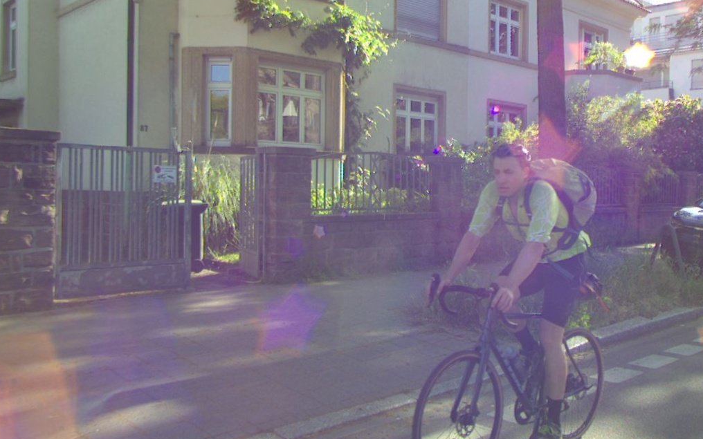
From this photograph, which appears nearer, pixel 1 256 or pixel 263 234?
pixel 1 256

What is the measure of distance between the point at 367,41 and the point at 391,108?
8.49 feet

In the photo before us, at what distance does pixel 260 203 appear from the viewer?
9.44m

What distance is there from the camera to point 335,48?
14.7m

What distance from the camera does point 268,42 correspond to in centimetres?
1356

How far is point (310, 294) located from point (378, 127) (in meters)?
9.69

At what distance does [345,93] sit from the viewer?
15.8 meters

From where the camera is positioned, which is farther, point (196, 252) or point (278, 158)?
point (196, 252)

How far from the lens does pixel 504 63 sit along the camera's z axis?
2071 cm

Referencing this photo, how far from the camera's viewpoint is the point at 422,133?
18.7 meters

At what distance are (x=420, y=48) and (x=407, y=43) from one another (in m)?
0.45

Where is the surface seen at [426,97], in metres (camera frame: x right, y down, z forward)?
(2.08, -3.27, 18.80)

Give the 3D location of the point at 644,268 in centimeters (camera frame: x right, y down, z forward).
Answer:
(416, 66, 969)

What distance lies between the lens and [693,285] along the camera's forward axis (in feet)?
29.5

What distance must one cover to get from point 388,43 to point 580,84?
8514 millimetres

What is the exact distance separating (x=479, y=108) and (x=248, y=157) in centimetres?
1157

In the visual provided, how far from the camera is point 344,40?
14.4 m

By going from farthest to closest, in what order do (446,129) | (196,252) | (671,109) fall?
(671,109) → (446,129) → (196,252)

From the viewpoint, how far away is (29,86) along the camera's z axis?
15.9 meters

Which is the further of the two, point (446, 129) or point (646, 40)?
point (646, 40)

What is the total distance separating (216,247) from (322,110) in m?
4.33

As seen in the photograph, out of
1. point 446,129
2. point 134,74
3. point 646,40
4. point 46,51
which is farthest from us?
point 646,40

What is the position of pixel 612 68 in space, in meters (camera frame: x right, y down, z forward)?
(8.71, -4.88, 22.58)
